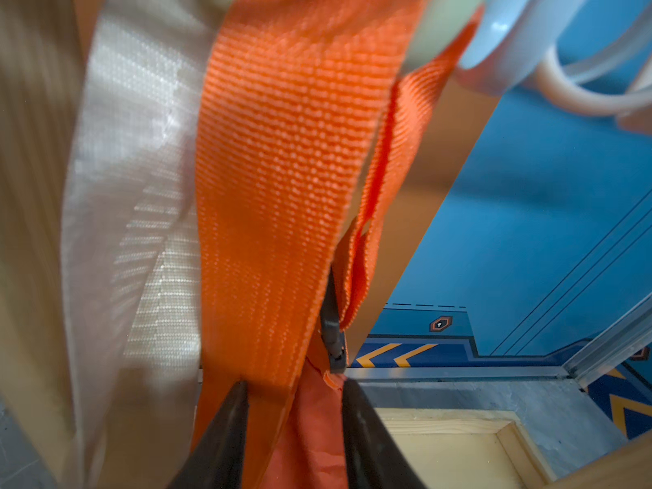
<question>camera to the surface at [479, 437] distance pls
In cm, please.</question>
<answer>around 49.6cm</answer>
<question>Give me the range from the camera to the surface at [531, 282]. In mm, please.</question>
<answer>around 514mm</answer>
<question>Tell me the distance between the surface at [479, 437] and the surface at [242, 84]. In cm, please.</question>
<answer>around 61.7cm</answer>
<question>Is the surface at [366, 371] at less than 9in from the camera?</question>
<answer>no</answer>
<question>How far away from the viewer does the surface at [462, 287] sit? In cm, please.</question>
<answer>around 47.7cm</answer>
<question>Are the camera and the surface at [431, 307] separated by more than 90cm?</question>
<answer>no</answer>
